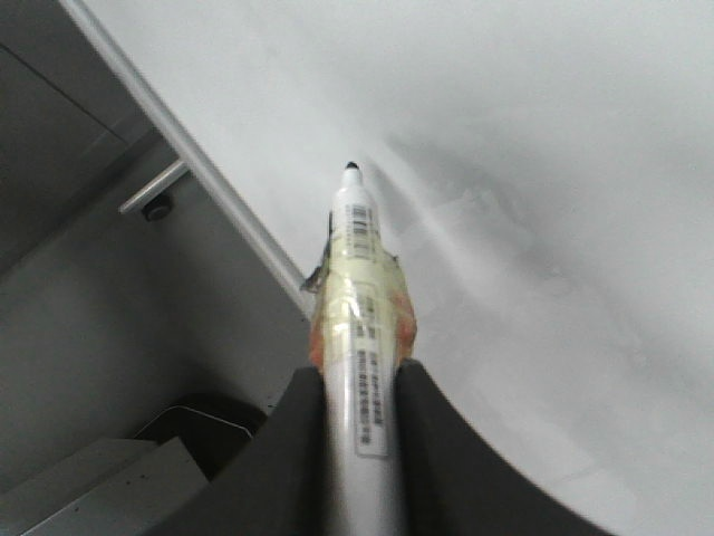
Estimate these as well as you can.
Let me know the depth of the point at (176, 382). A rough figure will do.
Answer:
Measured from the camera, the point at (176, 382) is 112 cm away.
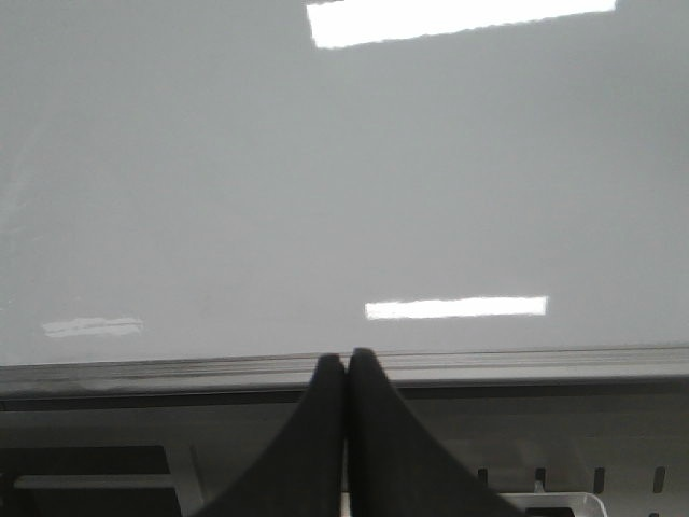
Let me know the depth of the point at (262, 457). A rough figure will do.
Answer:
Measured from the camera, the point at (262, 457) is 8 cm away.
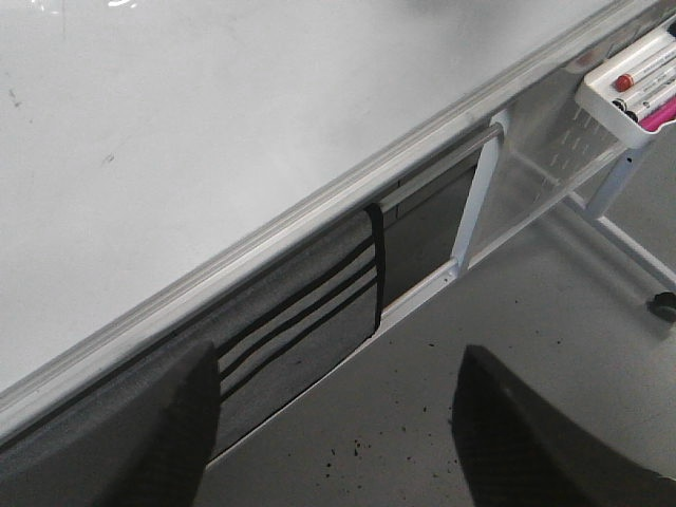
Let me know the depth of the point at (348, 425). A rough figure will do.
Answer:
Measured from the camera, the point at (348, 425) is 100 cm away.
